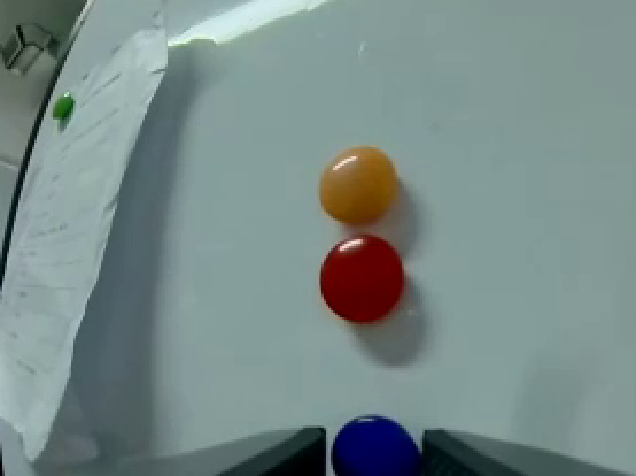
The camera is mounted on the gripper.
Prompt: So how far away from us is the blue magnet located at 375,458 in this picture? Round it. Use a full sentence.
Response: From the viewpoint of this photo, the blue magnet located at 375,458 is 4 inches away.

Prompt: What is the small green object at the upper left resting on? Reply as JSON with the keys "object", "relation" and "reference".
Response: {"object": "small green object", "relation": "on", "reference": "sheet of paper"}

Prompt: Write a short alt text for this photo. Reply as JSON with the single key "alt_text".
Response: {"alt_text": "Wrist camera view of round colored magnets on a pale, smooth surface, with a sheet of paper along the left side"}

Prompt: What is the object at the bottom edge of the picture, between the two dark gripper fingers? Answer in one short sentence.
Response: It is a round, shiny blue magnet.

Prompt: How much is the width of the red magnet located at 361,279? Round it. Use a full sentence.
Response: The physical width of the red magnet located at 361,279 comes out to 1 inch.

